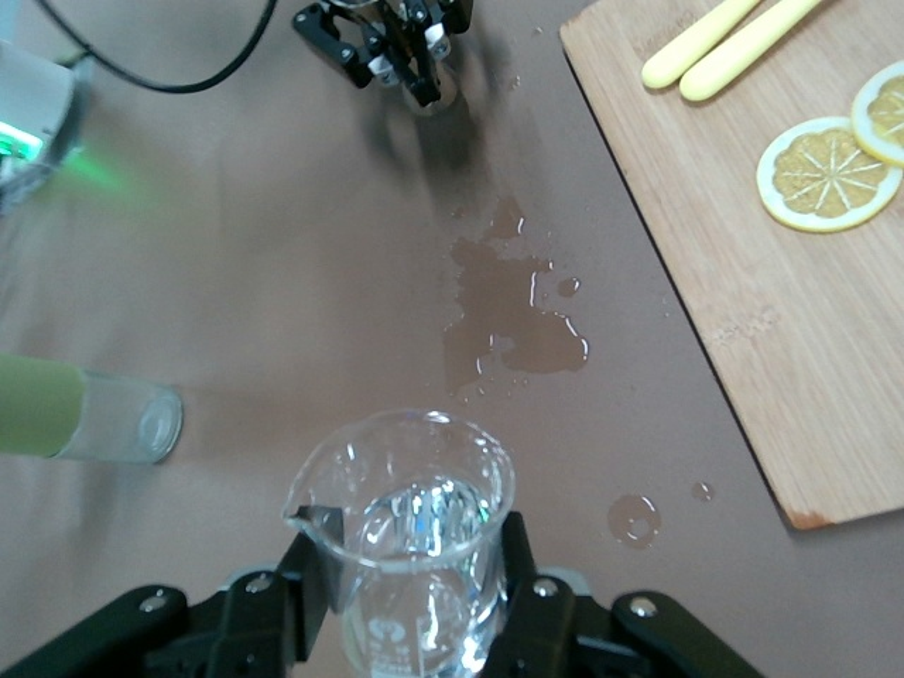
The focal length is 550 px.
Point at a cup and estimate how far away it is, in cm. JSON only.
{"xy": [64, 410], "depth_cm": 39.7}
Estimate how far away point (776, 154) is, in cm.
26.9
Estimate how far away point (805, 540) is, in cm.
24.3
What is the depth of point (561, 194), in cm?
34.9
